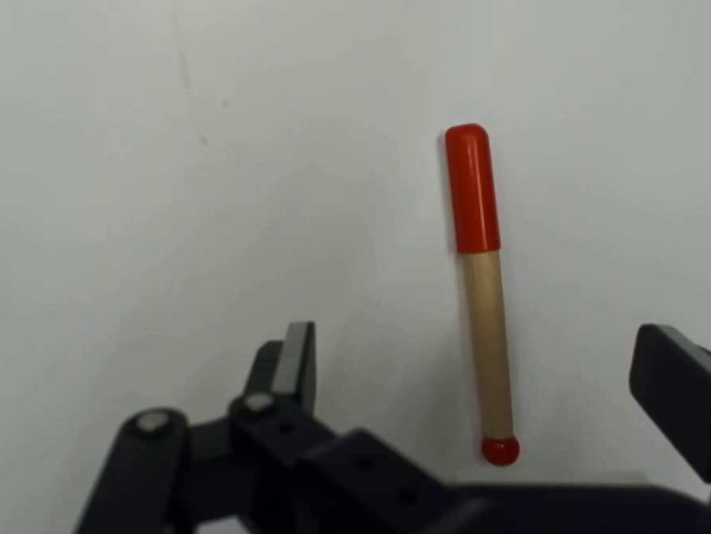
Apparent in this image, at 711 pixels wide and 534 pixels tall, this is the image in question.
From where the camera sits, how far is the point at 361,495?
0.278 ft

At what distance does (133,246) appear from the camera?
0.725 ft

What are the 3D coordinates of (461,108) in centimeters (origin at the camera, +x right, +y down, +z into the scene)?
(4.1, -6.2, 22.8)

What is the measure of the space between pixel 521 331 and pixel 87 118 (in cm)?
18.4

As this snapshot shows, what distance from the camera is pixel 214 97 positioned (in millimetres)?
220

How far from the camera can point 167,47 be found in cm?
21.7

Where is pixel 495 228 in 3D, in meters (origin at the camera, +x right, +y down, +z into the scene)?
(0.052, -0.014, 0.218)

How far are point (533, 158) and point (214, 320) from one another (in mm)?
140

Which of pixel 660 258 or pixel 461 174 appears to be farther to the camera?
pixel 660 258

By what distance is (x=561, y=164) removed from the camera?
0.763 ft

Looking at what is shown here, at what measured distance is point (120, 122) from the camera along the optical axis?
21.8cm

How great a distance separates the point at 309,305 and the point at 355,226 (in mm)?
36

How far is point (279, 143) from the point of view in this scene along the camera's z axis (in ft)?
0.73

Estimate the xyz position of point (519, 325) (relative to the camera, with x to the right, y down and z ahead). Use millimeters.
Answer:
(66, 24, 235)

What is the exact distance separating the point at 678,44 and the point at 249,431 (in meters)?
0.23

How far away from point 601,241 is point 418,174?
79mm

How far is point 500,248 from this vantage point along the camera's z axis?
219 millimetres

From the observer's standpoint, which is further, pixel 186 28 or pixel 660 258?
pixel 660 258

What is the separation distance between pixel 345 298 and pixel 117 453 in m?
0.14

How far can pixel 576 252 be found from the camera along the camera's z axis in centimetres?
23.5
